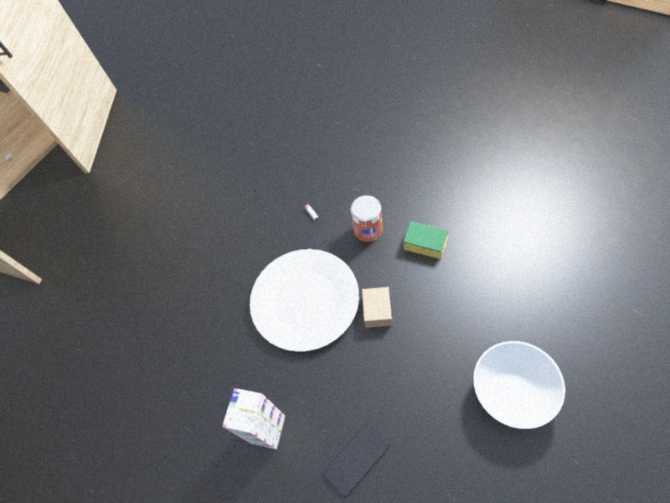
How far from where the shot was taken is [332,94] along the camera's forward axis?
5.233 feet

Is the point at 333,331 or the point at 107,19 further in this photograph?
the point at 107,19

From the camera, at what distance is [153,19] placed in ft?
6.23

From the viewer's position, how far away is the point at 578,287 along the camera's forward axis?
1191mm

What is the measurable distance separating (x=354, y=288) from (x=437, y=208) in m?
0.32

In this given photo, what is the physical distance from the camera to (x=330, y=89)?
1.61m

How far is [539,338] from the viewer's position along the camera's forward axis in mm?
1144

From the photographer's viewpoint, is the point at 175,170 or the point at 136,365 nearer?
the point at 136,365

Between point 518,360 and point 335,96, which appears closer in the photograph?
point 518,360

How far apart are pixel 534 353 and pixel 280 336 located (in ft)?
1.87

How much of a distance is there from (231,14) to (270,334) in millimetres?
1263

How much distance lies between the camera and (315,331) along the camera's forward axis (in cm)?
121.2

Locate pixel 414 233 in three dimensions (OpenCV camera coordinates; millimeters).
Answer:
(198, -45, 1269)

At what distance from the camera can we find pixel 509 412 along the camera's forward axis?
42.13 inches

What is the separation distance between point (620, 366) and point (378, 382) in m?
0.52

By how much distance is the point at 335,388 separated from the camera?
1.15m

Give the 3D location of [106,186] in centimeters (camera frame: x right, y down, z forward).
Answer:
(-68.7, -19.5, 152.7)
